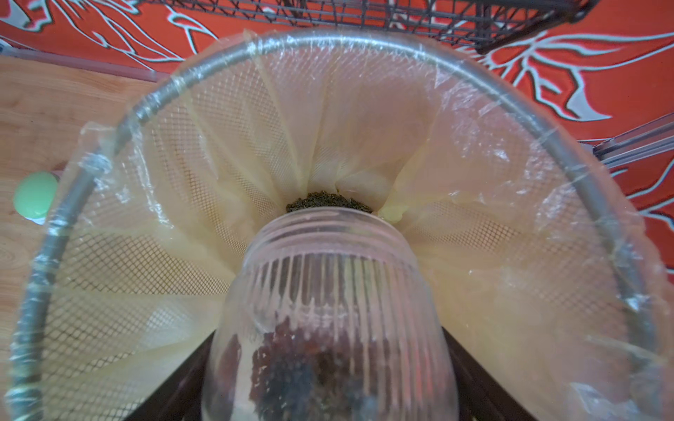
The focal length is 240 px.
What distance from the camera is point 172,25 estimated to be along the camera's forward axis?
354 millimetres

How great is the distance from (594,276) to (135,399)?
228mm

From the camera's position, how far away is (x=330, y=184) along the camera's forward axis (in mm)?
315

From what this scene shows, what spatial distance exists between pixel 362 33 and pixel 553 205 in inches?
4.80

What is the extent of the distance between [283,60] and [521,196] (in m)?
0.143

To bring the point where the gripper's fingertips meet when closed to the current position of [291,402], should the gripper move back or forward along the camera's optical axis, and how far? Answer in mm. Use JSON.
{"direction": "back", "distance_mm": 43}

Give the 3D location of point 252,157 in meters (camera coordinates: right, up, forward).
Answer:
(-0.063, 0.037, 0.192)

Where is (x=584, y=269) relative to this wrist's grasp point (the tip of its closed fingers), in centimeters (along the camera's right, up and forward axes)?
(11.0, 2.5, 0.7)

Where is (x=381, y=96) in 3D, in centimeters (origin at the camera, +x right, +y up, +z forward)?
(3.2, 6.3, 14.6)

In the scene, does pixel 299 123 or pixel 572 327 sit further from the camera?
pixel 299 123

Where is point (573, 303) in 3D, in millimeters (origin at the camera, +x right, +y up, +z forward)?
(106, -40, 102)

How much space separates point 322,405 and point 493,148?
0.427 feet

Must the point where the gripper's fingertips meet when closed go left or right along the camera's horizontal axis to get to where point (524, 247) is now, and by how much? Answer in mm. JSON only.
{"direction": "right", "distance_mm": 102}

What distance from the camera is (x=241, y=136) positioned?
166 mm

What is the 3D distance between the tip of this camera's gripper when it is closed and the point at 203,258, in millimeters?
144

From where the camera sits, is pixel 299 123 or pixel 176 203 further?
pixel 299 123

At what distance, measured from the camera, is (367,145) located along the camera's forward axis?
19.9 cm

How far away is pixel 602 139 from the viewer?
39.9 centimetres

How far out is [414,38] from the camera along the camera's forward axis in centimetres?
12.1

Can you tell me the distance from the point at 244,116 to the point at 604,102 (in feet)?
1.587

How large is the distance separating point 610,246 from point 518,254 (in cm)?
3.4

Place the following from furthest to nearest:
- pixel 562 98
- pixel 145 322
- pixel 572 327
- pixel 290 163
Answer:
pixel 562 98 → pixel 290 163 → pixel 145 322 → pixel 572 327

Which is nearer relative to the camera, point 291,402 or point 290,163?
point 291,402

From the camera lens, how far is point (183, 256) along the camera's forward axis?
17.3 cm

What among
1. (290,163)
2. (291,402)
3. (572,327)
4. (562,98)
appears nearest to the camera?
(291,402)

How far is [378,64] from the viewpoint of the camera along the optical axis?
12.9cm

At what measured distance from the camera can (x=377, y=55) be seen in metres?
0.126
